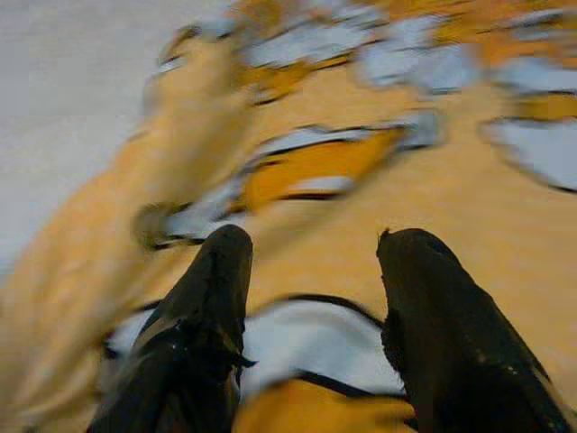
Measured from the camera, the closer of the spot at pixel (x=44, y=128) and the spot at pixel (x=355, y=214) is the spot at pixel (x=355, y=214).
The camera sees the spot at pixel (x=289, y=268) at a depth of 24.4 cm.
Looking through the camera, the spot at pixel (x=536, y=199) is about 27.3 cm away.
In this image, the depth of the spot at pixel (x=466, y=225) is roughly 26.0 cm.
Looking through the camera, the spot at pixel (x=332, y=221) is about 26.6 cm away.
